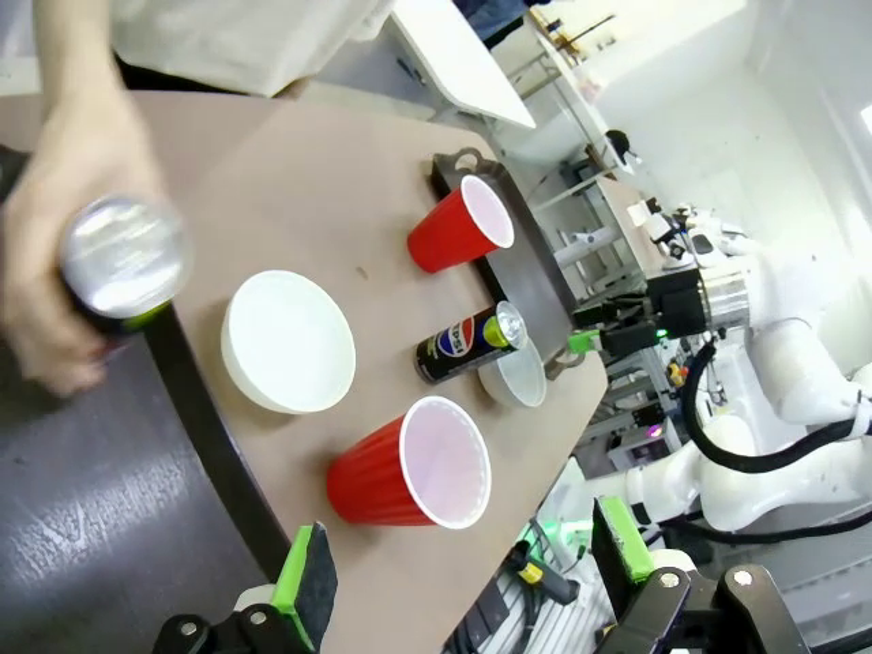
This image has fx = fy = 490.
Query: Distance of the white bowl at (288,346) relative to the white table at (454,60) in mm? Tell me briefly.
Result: Roughly 1042 mm in a straight line.
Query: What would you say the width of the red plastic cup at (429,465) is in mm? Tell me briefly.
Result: 115 mm or so.
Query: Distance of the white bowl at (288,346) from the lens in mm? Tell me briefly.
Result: The white bowl at (288,346) sits about 347 mm away.
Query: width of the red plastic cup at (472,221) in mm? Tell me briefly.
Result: Approximately 80 mm.
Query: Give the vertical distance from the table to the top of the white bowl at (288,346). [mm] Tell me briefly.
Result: It reaches 54 mm.
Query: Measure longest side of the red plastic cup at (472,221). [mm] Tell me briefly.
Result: Maybe 127 mm.
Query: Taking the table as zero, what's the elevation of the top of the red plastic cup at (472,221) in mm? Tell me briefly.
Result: Its top is 104 mm up.
